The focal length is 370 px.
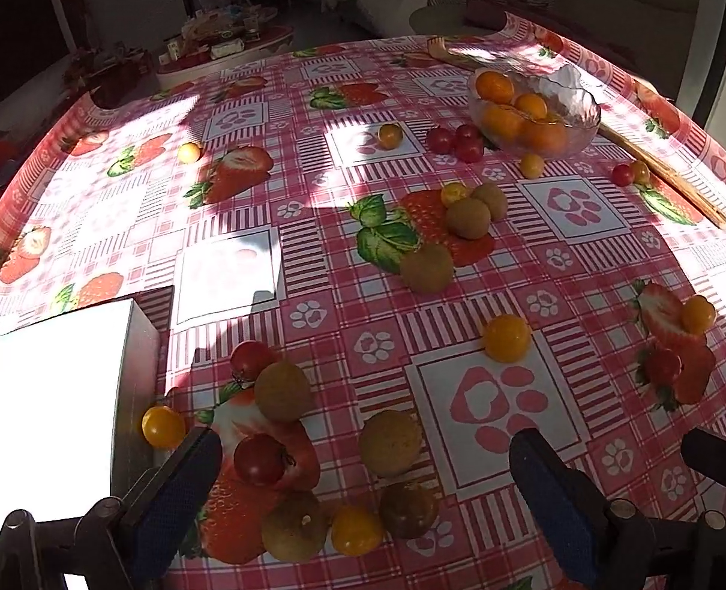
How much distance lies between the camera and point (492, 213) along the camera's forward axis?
217 mm

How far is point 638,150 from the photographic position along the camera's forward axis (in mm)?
281

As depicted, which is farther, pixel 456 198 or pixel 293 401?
pixel 456 198

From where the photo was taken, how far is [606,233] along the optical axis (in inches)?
8.68

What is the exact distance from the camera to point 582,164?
10.83 inches

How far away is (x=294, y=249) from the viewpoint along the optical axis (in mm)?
226

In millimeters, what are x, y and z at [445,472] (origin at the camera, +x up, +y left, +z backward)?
(-74, -35, -140)

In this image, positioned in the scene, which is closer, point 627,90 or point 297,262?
point 297,262

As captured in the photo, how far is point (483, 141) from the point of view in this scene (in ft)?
0.95

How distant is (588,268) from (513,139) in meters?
0.13

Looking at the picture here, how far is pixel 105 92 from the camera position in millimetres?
2236

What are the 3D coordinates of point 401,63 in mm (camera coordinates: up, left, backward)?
(324, -53, -444)

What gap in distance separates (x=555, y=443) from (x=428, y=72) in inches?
17.84

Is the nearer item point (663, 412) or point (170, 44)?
point (663, 412)

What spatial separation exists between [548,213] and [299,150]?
0.21 meters

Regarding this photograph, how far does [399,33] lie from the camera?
58.37 inches

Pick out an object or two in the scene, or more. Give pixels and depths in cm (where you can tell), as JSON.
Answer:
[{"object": "white box", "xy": [48, 396], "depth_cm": 13.4}, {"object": "red cherry tomato", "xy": [260, 460], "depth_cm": 13.2}, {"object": "tan round fruit", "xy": [390, 440], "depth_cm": 13.2}, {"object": "strawberry-print tablecloth", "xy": [480, 335], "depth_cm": 17.9}, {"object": "yellow tomato", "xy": [356, 530], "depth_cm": 11.4}, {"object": "glass bowl", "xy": [582, 89]}]

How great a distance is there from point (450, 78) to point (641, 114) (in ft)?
0.81
